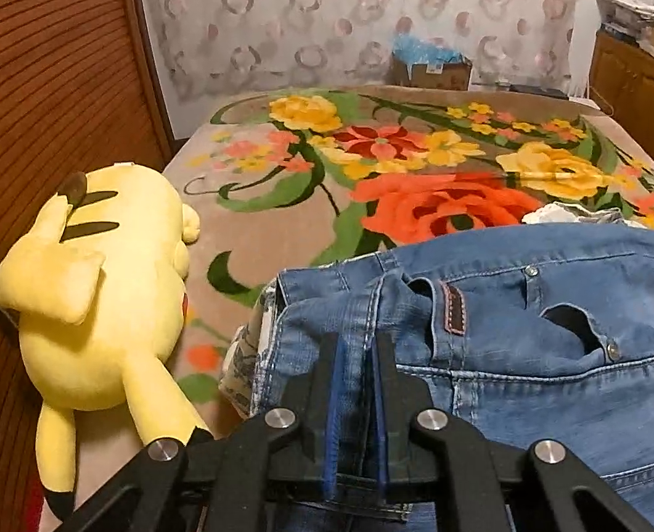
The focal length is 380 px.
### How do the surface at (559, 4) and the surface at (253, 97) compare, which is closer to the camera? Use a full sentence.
From the camera's viewpoint, the closer of the surface at (559, 4) and the surface at (253, 97) is the surface at (253, 97).

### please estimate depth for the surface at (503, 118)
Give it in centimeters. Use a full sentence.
The surface at (503, 118) has a depth from the camera of 100.8 cm.

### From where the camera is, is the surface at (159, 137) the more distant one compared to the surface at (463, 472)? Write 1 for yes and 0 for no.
1

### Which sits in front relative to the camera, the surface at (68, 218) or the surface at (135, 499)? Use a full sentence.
Measured from the camera, the closer of the surface at (68, 218) and the surface at (135, 499) is the surface at (135, 499).

